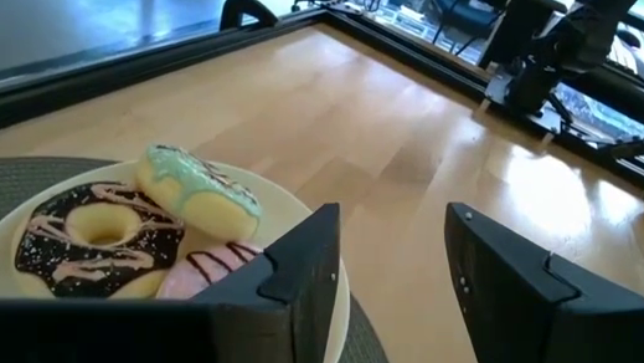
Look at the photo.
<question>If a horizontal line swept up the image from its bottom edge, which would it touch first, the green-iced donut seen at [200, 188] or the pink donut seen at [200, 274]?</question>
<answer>the pink donut</answer>
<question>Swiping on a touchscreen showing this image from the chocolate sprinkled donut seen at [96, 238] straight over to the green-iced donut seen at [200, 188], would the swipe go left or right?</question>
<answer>right</answer>
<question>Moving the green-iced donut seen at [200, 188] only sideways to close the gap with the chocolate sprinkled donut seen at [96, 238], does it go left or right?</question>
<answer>left</answer>
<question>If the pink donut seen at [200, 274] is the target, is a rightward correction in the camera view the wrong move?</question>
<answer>yes</answer>
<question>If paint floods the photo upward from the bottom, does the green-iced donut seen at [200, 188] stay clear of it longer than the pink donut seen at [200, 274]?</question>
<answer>yes</answer>
